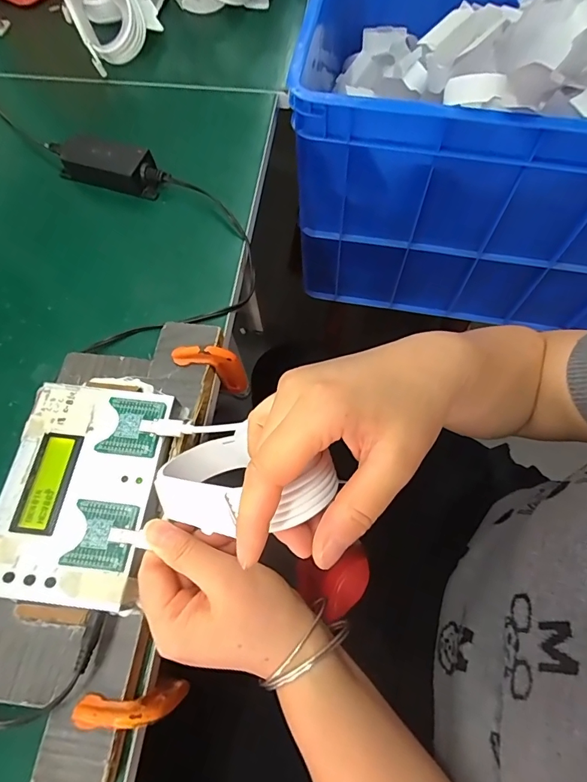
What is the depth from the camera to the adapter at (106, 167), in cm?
44.1
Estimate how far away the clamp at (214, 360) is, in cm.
37.1
